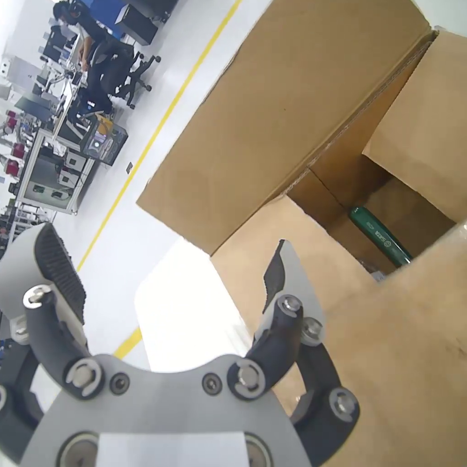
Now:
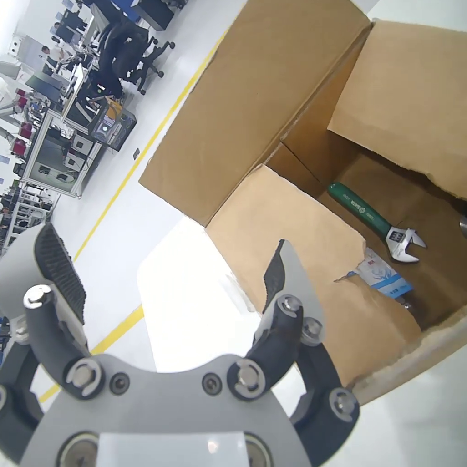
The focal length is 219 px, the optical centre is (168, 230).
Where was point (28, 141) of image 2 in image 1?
[21, 161]
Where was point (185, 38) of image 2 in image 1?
[171, 51]
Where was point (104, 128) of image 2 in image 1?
[96, 144]
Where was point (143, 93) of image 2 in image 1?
[132, 107]
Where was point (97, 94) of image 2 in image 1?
[87, 111]
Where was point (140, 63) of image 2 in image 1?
[128, 78]
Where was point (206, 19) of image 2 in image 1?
[190, 31]
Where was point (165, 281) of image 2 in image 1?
[162, 309]
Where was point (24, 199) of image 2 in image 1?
[21, 218]
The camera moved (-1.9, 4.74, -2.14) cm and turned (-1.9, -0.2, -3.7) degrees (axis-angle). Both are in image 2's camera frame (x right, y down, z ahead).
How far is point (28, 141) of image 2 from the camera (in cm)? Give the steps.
Same point in image 1: (21, 161)
Lens distortion: too large to triangulate
Estimated depth: about 321.0 cm
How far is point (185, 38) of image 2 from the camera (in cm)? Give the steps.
Same point in image 1: (171, 51)
Lens distortion: too large to triangulate
Estimated depth: about 220.7 cm
